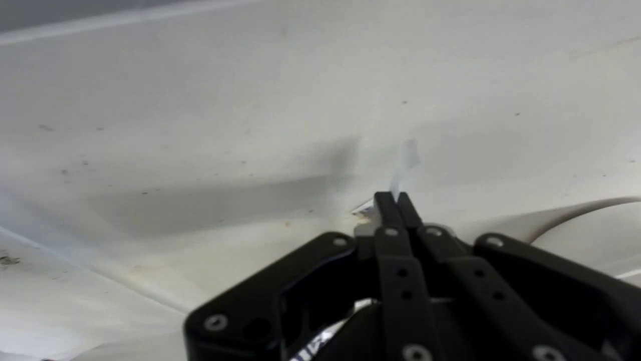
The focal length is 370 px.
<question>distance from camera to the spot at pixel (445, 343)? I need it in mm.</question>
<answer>82</answer>
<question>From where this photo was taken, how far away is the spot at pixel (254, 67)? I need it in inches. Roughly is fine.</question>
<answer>5</answer>
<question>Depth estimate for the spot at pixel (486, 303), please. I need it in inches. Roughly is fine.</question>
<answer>3</answer>
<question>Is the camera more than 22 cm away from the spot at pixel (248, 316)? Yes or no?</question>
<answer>No</answer>
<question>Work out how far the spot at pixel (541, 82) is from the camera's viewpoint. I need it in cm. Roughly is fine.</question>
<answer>15</answer>
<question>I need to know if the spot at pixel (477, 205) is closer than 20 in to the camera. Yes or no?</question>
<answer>Yes</answer>
